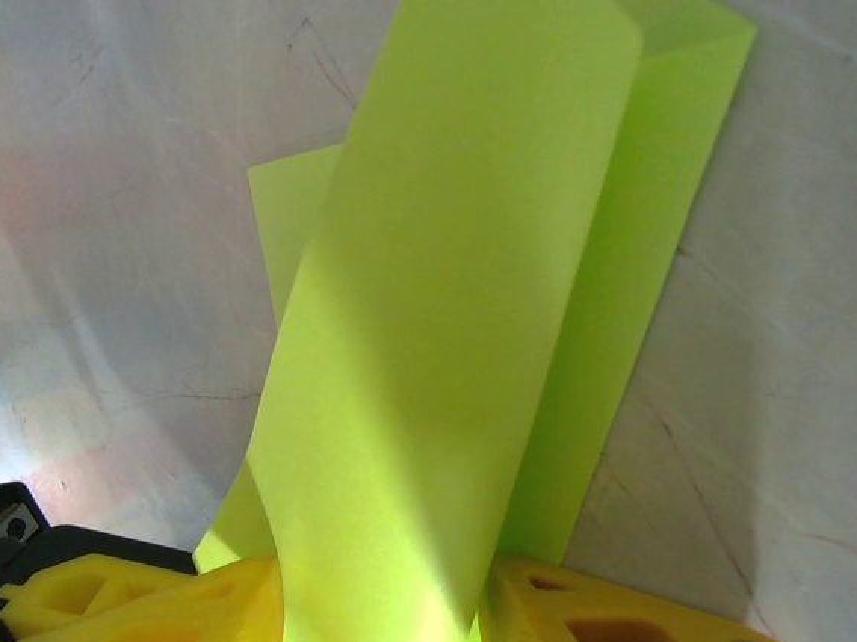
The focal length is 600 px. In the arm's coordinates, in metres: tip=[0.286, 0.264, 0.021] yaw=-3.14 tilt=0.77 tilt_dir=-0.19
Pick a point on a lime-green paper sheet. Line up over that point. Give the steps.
Lime-green paper sheet: pixel (686, 74)
Going straight down, the gripper lands at: (382, 588)
Error right in the picture: about 0.032 m
Error up in the picture: about 0.070 m
Picture right, in the arm's axes = (cos(yaw), sin(yaw)) = (cos(-3.14), sin(-3.14)) = (-1.000, -0.002)
Picture up, in the arm's axes = (-sin(yaw), cos(yaw)) = (0.002, -1.000)
Move = error right * picture right + error up * picture up = 0.032 * (-1.000, -0.002) + 0.070 * (0.002, -1.000) = (-0.032, -0.070) m
Target = tip + move = (0.286, 0.264) + (-0.032, -0.070) = (0.254, 0.194) m
Length of the move = sqrt((-0.032)^2 + (-0.070)^2) = 0.077 m
Lined up to begin with (within 0.02 m)? 0.077 >= 0.02, so no
